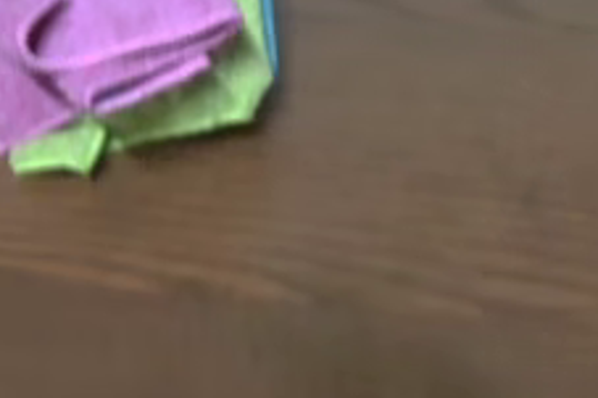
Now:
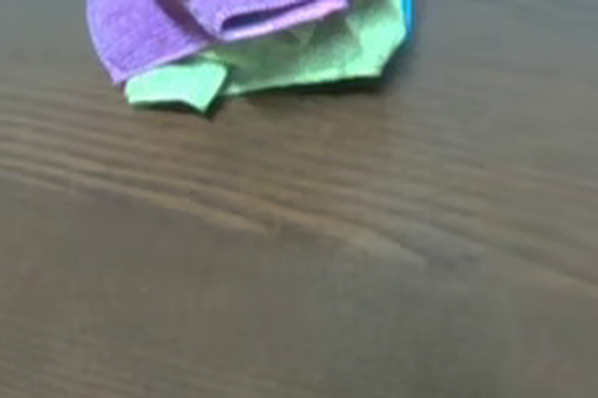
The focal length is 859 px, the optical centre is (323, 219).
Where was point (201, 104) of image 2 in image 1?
[84, 166]
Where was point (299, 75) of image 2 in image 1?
[175, 126]
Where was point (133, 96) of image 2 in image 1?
[17, 165]
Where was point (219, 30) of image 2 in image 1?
[89, 104]
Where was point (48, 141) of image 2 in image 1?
out of view
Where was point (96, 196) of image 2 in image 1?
out of view
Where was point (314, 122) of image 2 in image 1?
[196, 171]
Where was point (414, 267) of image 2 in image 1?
[301, 306]
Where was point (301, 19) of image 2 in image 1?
[167, 82]
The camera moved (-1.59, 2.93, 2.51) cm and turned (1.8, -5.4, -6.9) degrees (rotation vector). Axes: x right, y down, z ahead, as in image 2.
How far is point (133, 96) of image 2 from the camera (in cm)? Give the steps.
Match in image 1: (17, 165)
Lens distortion: small
Corrected for the turn = (17, 165) rotated by (-1.8, 5.4, 6.9) degrees = (113, 163)
Shift in y = 163 - 96 = 67 px
Pixels from centre = 163 - 219 = -56 px
Depth = (focal length · move down - pixels from centre · move ahead) / shift = (859 · 2.93 - (-56) · 2.51) / 67 = (2516.87 - (-140.56)) / 67 = 2657.43 / 67 = 39.7 cm
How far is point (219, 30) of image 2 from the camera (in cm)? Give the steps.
Match in image 1: (89, 104)
Lens distortion: small
Corrected for the turn = (89, 104) rotated by (-1.8, 5.4, 6.9) degrees = (188, 112)
Shift in y = 112 - 30 = 82 px
Pixels from centre = 112 - 219 = -107 px
Depth = (focal length · move down - pixels from centre · move ahead) / shift = (859 · 2.93 - (-107) · 2.51) / 82 = (2516.87 - (-268.57)) / 82 = 2785.44 / 82 = 34.0 cm
